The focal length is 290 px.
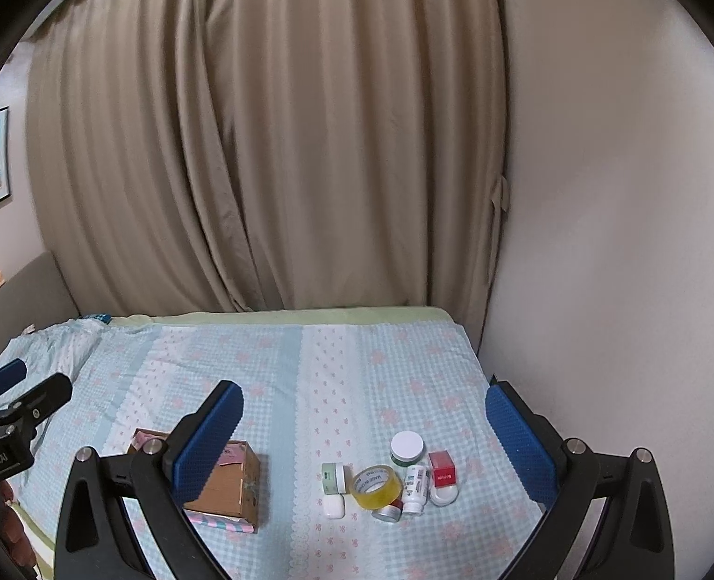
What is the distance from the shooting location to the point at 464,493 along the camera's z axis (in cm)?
43.2

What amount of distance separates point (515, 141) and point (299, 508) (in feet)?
3.763

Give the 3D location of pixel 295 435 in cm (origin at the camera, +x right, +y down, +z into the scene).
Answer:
(-14.3, 33.0, 58.7)

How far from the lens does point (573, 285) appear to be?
1.793ft

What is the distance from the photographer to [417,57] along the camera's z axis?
641 mm

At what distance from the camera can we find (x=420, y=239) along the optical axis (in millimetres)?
932

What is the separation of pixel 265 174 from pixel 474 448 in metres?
0.953

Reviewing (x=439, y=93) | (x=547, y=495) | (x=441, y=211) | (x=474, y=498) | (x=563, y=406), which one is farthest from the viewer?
(x=441, y=211)

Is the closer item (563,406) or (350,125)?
(563,406)

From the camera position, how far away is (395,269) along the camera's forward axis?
1.009 meters

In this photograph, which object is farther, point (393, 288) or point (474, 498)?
point (393, 288)

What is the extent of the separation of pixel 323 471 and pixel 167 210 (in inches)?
36.58

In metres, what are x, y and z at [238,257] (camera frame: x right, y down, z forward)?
(-0.434, -0.121, 0.985)

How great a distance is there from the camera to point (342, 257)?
0.962 metres

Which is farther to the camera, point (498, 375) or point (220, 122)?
point (498, 375)

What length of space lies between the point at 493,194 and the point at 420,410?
0.712 metres

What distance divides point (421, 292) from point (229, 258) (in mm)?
709

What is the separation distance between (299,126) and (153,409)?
919 mm

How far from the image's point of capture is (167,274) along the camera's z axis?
950 millimetres

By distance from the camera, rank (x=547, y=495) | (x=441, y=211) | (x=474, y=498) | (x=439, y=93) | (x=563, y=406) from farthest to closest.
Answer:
(x=441, y=211), (x=439, y=93), (x=563, y=406), (x=474, y=498), (x=547, y=495)

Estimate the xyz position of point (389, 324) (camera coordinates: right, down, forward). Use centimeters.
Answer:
(10.3, 11.0, 92.4)

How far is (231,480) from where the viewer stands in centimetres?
44.7

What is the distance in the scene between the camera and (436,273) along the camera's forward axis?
1.030 m
